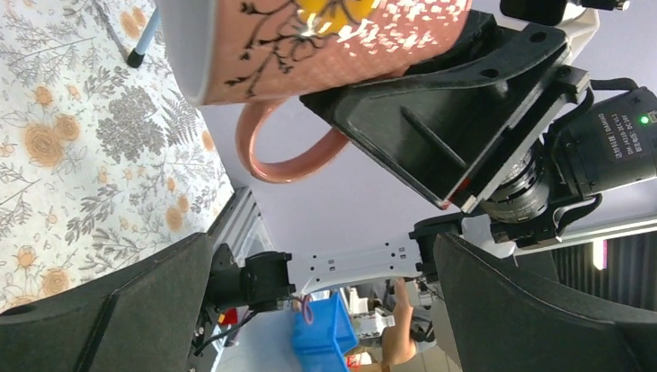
Q: Give me the depth of the spot at column 482, row 270. Give it in centimeters. Roughly is fine.
A: I'd estimate 10 centimeters.
Q: Give me the depth of the spot at column 380, row 26. Give it in centimeters. Roughly is fine.
A: I'd estimate 12 centimeters.
Q: Give me the depth of the spot at column 264, row 67. Give it in centimeters. Roughly is fine.
A: I'd estimate 11 centimeters.
Q: Give me the depth of the spot at column 105, row 293. Give it in centimeters. Roughly is fine.
A: I'd estimate 8 centimeters.
